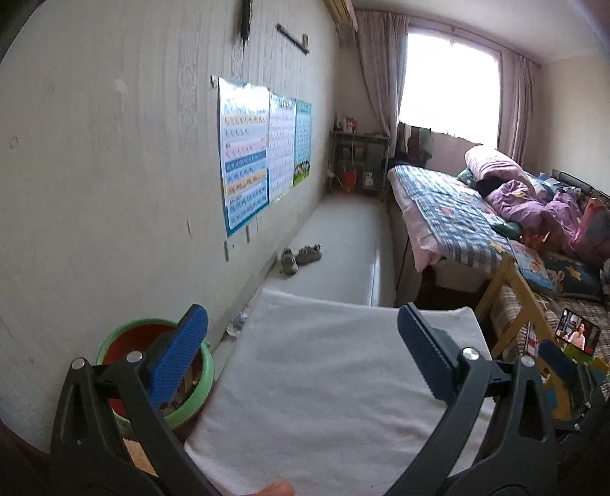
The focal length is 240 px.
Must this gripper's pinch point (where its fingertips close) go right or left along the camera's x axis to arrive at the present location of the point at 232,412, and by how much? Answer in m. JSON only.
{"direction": "left", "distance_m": 0.109}

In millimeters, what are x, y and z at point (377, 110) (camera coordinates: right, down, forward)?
(871, -1540, 2385)

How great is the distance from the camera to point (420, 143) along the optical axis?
2419mm

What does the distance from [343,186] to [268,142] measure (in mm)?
1716

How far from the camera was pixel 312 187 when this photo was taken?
202.0 centimetres

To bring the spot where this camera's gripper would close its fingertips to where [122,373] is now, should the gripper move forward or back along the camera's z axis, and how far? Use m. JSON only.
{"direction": "back", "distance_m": 0.079}

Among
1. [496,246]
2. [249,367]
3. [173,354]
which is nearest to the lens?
[173,354]

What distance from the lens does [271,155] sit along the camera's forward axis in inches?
44.19

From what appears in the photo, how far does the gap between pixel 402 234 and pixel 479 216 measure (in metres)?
0.48

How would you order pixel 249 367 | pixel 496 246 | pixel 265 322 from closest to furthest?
pixel 249 367, pixel 265 322, pixel 496 246

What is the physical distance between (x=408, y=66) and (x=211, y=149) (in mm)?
2815

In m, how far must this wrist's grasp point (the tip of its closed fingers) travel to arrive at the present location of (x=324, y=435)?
0.28

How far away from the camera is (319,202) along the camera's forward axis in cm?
236.1

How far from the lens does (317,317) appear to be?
472 millimetres

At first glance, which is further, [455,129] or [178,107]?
[455,129]

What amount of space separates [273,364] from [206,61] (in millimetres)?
802

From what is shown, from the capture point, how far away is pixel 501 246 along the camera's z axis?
69.1 centimetres

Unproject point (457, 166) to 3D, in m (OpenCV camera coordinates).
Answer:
(1.969, -0.944, 2.428)

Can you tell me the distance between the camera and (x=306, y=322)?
0.46m

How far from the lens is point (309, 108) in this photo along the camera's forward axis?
61.04 inches

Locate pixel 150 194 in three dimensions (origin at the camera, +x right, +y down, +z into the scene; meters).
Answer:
(-0.374, -0.111, 0.479)

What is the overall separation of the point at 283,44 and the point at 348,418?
145.5 centimetres

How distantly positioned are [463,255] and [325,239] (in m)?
1.13

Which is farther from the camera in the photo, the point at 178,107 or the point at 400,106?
the point at 400,106

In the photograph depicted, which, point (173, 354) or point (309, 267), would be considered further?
point (309, 267)

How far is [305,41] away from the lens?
1146mm

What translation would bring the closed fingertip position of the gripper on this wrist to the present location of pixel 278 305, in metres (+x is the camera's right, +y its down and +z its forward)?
(-0.055, 0.109, 0.367)
